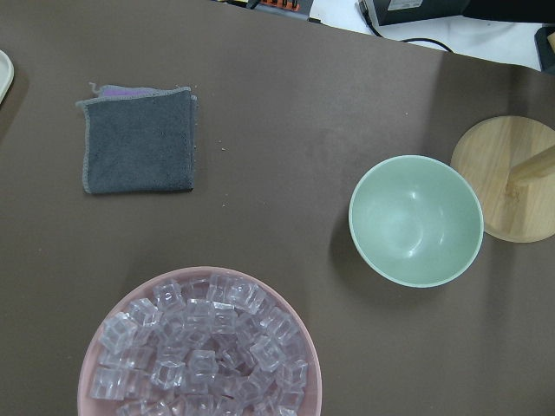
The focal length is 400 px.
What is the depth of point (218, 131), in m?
0.478
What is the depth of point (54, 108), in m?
0.481
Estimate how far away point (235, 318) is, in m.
0.360
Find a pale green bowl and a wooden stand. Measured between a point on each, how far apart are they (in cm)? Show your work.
Pale green bowl: pixel (414, 211), depth ≈ 44.8 cm
Wooden stand: pixel (504, 156), depth ≈ 46.4 cm
Difference across the image ≈ 12.7 cm
Depth difference = 46.4 - 44.8 = 1.6 cm
Distance = √(difference across the image² + depth difference²) = √(12.7² + 1.6²) = 12.8 cm
